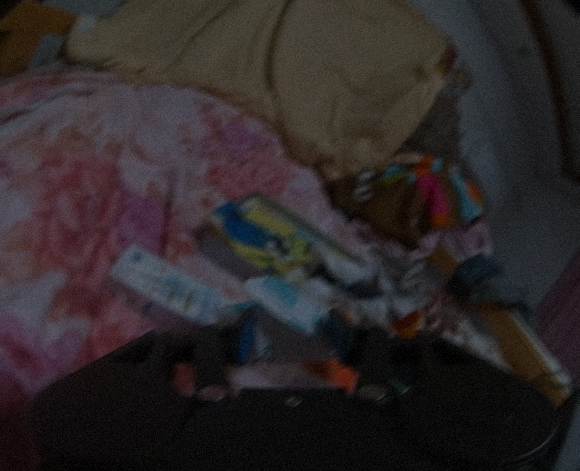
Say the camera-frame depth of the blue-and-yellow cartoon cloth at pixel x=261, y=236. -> 18.4 in
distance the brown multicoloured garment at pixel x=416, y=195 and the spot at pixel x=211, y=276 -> 23.9 in
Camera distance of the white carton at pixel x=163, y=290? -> 7.7 in
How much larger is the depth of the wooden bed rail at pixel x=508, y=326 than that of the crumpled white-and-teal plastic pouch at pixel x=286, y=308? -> 13.0 in
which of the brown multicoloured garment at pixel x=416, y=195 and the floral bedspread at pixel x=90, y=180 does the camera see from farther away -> the brown multicoloured garment
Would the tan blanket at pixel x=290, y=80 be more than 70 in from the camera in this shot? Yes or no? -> no
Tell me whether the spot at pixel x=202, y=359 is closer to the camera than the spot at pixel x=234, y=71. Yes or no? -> yes
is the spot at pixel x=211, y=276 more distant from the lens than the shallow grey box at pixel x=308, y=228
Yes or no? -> no
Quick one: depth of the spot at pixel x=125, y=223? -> 9.9 in
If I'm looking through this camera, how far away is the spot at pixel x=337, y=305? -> 13.0 in
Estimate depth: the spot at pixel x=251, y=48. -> 27.2 in
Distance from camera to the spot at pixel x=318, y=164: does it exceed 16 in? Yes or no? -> yes
